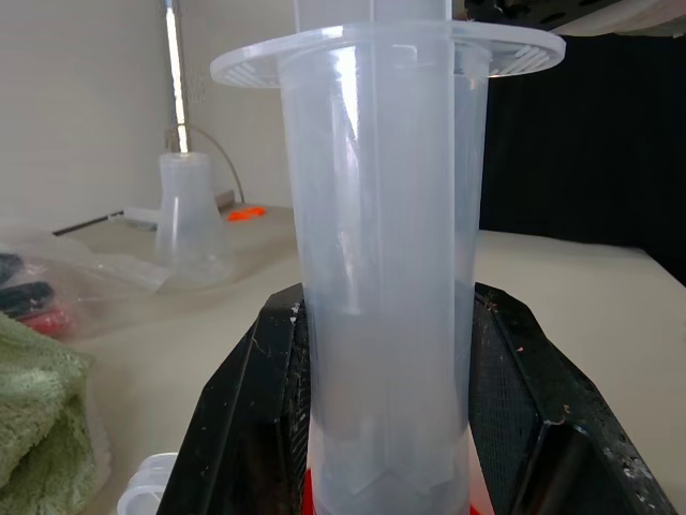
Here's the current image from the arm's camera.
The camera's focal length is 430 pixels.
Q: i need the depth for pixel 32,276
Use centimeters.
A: 32.4 centimeters.
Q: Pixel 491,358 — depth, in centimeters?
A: 7.3 centimeters.
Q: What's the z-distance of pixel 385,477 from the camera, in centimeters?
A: 8.4 centimeters.
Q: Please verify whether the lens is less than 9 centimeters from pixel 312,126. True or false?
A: True.
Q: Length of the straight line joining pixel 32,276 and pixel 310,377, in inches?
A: 13.1 inches.
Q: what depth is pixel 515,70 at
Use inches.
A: 3.3 inches.
